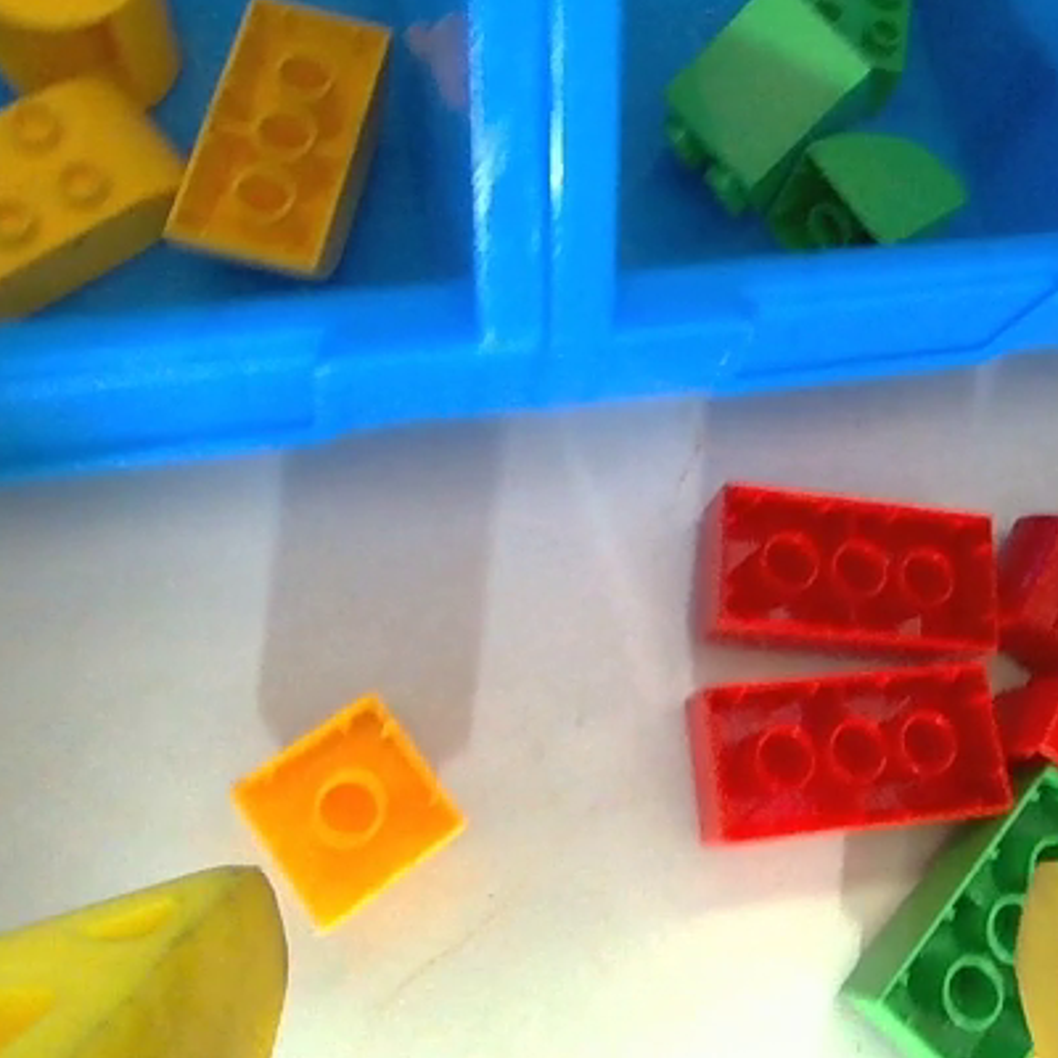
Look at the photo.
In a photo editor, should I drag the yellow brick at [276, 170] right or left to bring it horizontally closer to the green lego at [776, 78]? right
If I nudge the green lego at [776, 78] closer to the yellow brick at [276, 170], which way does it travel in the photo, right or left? left
